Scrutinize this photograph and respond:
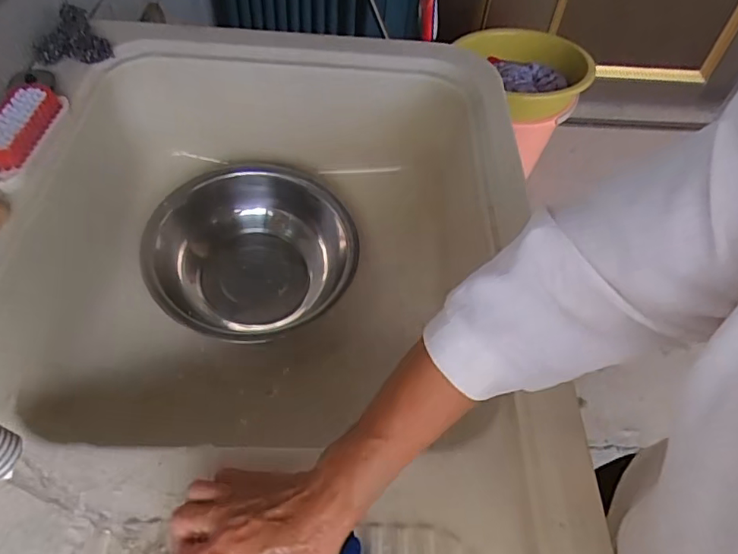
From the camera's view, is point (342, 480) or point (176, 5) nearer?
point (342, 480)

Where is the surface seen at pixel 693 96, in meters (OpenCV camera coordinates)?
(1.077, -0.604, 1.820)

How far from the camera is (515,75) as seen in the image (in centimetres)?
145.2

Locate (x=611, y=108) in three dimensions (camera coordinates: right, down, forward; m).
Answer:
(0.782, -0.547, 1.760)

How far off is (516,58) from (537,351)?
4.449 feet

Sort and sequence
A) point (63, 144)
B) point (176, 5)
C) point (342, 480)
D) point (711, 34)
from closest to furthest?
1. point (342, 480)
2. point (63, 144)
3. point (176, 5)
4. point (711, 34)

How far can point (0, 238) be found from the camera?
19.30 inches

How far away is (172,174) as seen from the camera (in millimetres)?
767

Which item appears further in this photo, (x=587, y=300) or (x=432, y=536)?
(x=432, y=536)

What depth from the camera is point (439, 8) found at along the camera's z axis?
1392 mm

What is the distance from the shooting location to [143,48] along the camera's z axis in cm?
68.3

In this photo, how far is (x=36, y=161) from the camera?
0.532 metres

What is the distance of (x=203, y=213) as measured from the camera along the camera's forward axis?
2.303 feet

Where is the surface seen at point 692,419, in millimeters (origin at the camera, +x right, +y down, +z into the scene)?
(143, 63, 251)

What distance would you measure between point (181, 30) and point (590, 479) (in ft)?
2.256

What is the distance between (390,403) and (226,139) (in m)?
0.540

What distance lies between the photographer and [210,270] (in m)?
0.706

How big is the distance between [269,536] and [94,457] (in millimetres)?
202

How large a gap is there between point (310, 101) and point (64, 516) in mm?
547

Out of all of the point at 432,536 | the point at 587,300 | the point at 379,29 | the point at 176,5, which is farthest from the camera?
the point at 379,29

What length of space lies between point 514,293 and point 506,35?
4.453 ft

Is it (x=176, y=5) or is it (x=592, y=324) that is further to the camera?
(x=176, y=5)

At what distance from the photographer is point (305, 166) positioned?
79.2 cm
